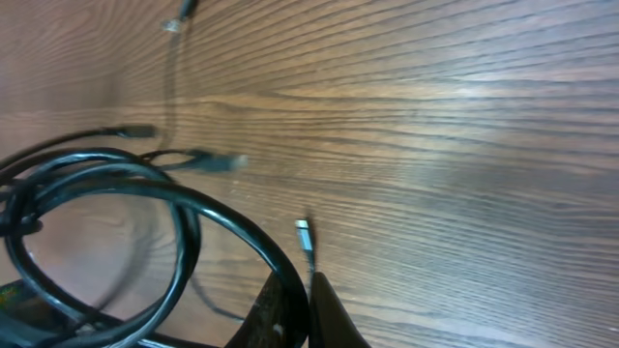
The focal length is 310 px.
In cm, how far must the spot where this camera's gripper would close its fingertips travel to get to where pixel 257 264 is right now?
23.6

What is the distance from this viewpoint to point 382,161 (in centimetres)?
22.6

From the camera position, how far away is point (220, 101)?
30.2 centimetres

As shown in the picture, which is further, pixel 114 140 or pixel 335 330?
pixel 114 140

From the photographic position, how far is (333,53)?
9.05 inches

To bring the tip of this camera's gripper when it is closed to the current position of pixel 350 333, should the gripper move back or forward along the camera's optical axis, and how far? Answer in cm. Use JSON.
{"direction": "back", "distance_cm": 3.5}

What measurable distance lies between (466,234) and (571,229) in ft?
0.176

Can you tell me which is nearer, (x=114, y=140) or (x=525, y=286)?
(x=525, y=286)

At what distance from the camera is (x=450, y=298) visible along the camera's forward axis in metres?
0.219

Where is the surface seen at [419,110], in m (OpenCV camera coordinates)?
(0.074, -0.040, 0.205)

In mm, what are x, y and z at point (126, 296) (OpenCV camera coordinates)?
(-291, 200, 501)

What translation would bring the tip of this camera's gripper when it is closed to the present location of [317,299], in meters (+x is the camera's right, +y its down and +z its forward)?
(0.003, -0.005, -0.021)

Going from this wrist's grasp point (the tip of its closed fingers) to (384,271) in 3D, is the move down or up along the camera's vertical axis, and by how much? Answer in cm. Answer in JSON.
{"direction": "down", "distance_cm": 4.2}

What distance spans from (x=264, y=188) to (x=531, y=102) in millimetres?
210

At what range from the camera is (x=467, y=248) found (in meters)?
0.206

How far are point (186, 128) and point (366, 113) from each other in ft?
0.672

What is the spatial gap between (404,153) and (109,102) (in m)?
0.389

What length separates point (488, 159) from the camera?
189 mm

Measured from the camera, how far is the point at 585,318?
0.179 metres

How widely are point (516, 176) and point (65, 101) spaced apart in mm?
593

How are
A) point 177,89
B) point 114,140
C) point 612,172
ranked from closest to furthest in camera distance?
1. point 612,172
2. point 177,89
3. point 114,140

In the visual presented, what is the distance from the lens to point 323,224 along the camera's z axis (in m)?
0.265

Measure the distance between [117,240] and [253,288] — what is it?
0.278 m

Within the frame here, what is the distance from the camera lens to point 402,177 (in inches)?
8.66

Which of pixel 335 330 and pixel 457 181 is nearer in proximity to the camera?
pixel 335 330

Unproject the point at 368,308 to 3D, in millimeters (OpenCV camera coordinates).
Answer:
(51, 112, 257)

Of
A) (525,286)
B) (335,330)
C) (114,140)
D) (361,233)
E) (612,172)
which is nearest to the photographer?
(335,330)
